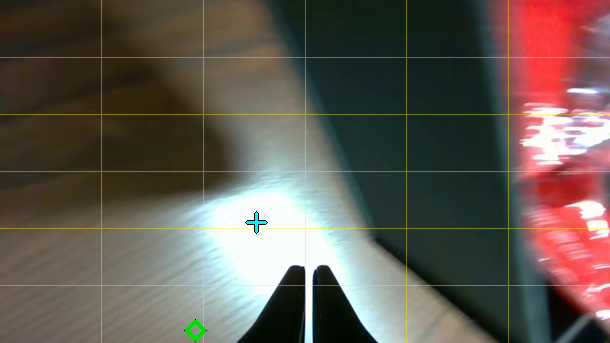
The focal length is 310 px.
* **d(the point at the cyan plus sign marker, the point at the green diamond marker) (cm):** 5.3
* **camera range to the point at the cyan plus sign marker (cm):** 12.7
